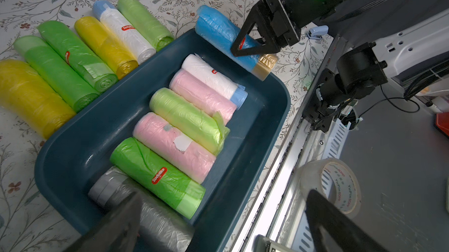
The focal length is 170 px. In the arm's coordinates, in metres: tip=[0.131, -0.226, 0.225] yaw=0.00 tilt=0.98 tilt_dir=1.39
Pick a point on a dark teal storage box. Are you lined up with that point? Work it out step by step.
Dark teal storage box: pixel (72, 162)
Going straight down, the gripper lands at: (193, 199)
Offset right in the image ≈ -0.171 m
Offset up in the image ≈ 0.044 m
Image right, in the arm's axes = (cos(yaw), sin(yaw)) = (cos(0.00), sin(0.00)) = (1.000, 0.000)
Image up, in the arm's axes = (-sin(yaw), cos(yaw)) = (0.000, 1.000)
Move = offset right * image right + offset up * image up = -0.171 * (1.000, 0.000) + 0.044 * (0.000, 1.000) = (-0.171, 0.044) m
Goal = tip + move = (0.131, -0.226) + (-0.171, 0.044) = (-0.040, -0.182) m
Length of the move = sqrt((-0.171)^2 + 0.044^2) = 0.177 m
Lined up (within 0.02 m)? 0.177 >= 0.02, so no
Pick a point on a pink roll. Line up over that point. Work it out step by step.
Pink roll: pixel (154, 132)
Going straight down, the gripper lands at: (193, 199)
Offset right in the image ≈ -0.066 m
Offset up in the image ≈ 0.084 m
Image right, in the arm's axes = (cos(yaw), sin(yaw)) = (cos(0.00), sin(0.00)) = (1.000, 0.000)
Image up, in the arm's axes = (-sin(yaw), cos(yaw)) = (0.000, 1.000)
Move = offset right * image right + offset up * image up = -0.066 * (1.000, 0.000) + 0.084 * (0.000, 1.000) = (-0.066, 0.084) m
Goal = tip + move = (0.131, -0.226) + (-0.066, 0.084) = (0.065, -0.142) m
Length of the move = sqrt((-0.066)^2 + 0.084^2) = 0.107 m
Lined up already (within 0.02 m)? 0.107 >= 0.02, so no
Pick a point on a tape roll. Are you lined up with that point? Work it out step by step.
Tape roll: pixel (316, 170)
Going straight down, the gripper lands at: (193, 199)
Offset right in the image ≈ 0.228 m
Offset up in the image ≈ 0.044 m
Image right, in the arm's axes = (cos(yaw), sin(yaw)) = (cos(0.00), sin(0.00)) = (1.000, 0.000)
Image up, in the arm's axes = (-sin(yaw), cos(yaw)) = (0.000, 1.000)
Move = offset right * image right + offset up * image up = 0.228 * (1.000, 0.000) + 0.044 * (0.000, 1.000) = (0.228, 0.044) m
Goal = tip + move = (0.131, -0.226) + (0.228, 0.044) = (0.359, -0.182) m
Length of the move = sqrt(0.228^2 + 0.044^2) = 0.232 m
Lined up (within 0.02 m)? 0.232 >= 0.02, so no
